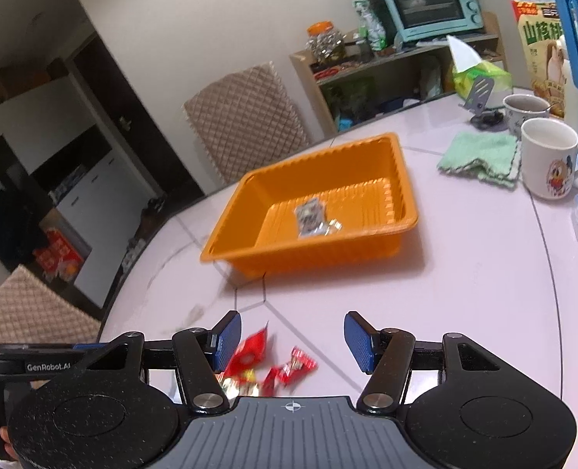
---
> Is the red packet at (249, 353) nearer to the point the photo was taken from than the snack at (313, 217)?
Yes
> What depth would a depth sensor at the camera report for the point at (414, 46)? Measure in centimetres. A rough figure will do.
Approx. 90 cm
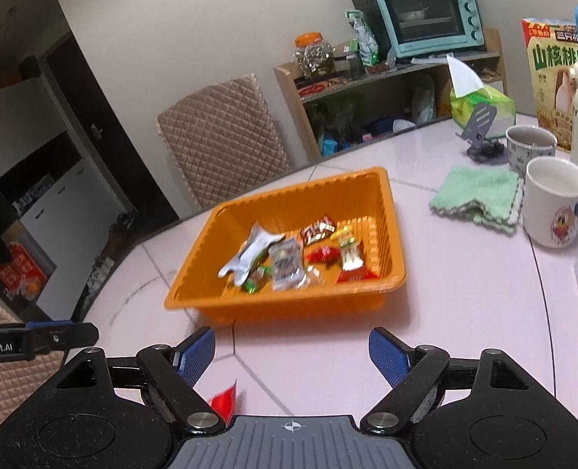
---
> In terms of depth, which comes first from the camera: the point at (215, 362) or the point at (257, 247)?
The point at (215, 362)
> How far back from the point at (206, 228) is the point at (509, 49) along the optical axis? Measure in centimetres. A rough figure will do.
Approx. 36 cm
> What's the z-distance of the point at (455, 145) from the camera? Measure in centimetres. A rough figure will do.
Approx. 52 cm
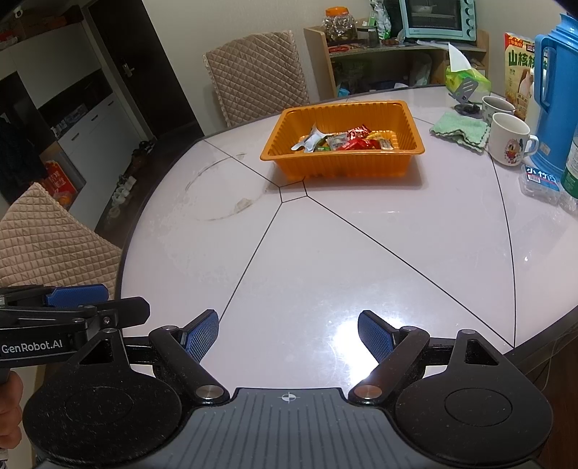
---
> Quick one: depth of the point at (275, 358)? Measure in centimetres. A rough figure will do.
Approx. 31 cm
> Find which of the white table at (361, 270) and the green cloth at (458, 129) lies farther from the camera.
The green cloth
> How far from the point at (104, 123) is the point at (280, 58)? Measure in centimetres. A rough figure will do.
Approx. 218 cm
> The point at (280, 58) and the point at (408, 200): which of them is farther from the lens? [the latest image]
The point at (280, 58)
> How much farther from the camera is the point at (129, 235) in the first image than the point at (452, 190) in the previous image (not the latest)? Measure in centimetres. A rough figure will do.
218 cm
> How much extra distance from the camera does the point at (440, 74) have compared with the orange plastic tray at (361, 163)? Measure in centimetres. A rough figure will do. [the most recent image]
Approx. 55 cm
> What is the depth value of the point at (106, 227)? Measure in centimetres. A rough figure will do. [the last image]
Approx. 200 cm
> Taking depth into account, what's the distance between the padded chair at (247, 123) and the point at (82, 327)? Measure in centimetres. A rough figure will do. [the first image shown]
Approx. 106 cm
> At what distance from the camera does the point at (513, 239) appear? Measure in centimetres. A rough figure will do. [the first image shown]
Approx. 26 cm
